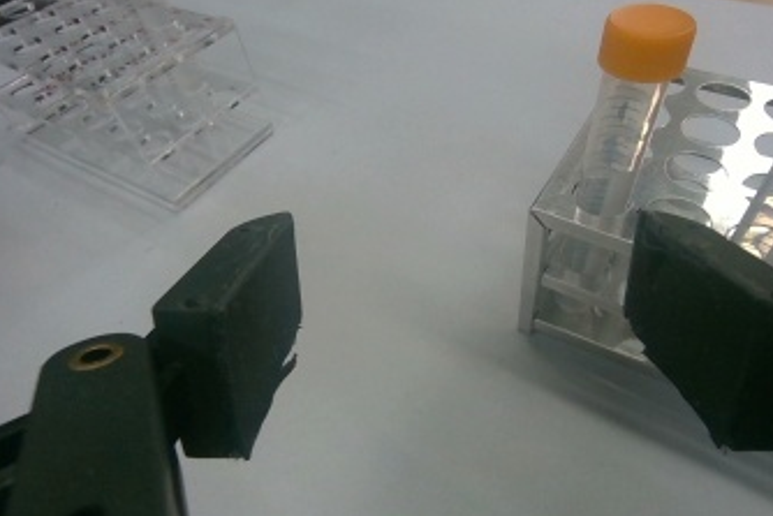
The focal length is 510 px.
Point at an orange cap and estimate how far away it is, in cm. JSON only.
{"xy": [646, 35], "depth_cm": 11.4}
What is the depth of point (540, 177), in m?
0.27
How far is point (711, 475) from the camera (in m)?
0.17
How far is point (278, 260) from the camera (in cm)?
8.8
